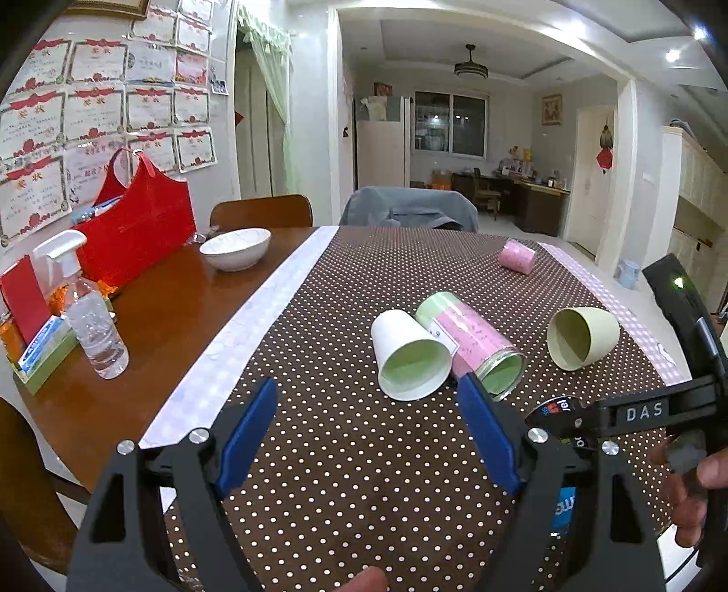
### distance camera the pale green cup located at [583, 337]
Depth: 29.0 cm.

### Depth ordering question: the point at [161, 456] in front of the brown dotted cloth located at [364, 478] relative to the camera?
Yes.

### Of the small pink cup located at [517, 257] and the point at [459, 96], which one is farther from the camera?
That would be the point at [459, 96].

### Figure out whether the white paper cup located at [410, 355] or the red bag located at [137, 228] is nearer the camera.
The white paper cup, by the look of it.

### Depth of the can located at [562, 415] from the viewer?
14.1 cm or so.

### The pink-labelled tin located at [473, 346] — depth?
It's 24.7 cm away.

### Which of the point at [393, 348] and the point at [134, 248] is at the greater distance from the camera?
That's the point at [134, 248].

